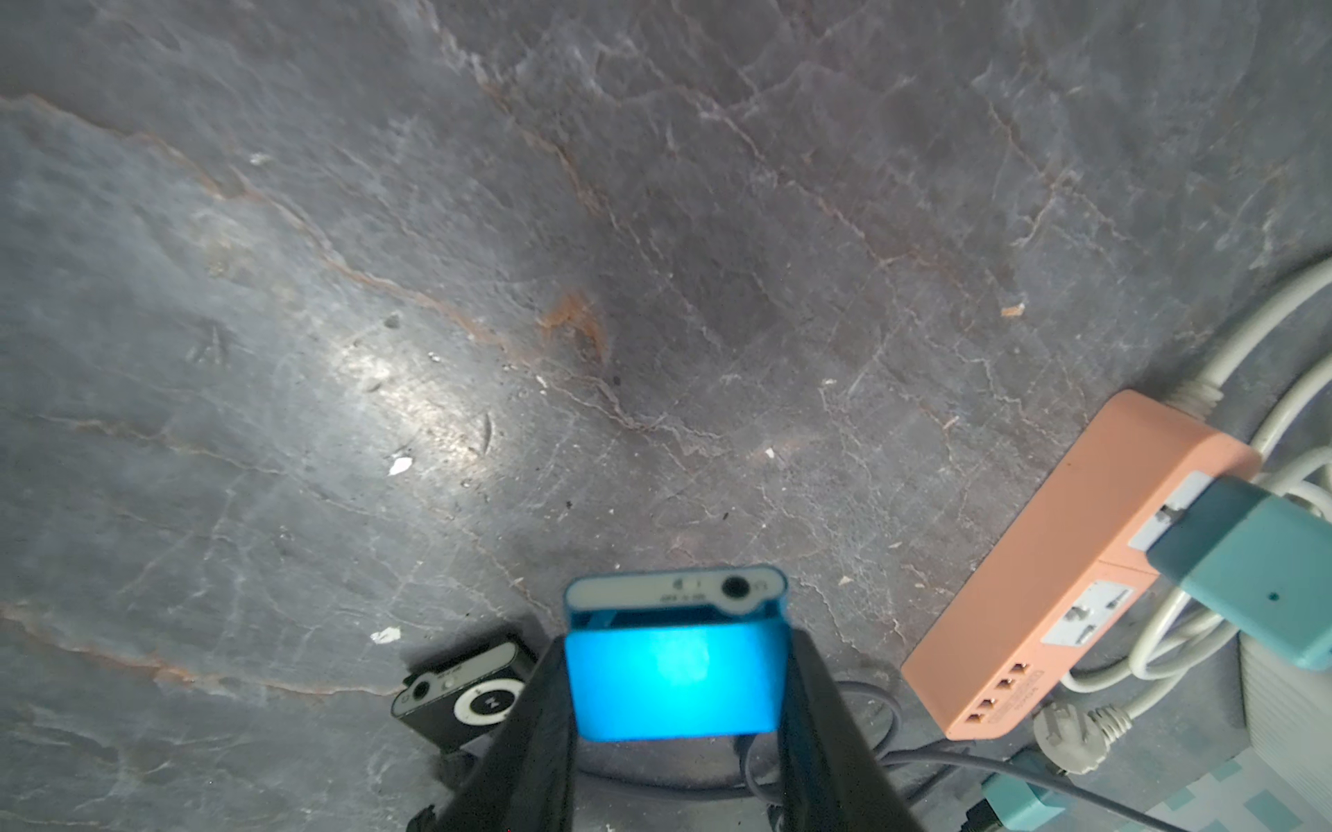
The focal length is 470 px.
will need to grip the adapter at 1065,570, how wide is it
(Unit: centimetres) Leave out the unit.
5.7
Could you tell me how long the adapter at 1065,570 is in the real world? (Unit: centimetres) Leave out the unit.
15.2
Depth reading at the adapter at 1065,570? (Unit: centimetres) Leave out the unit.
18.1
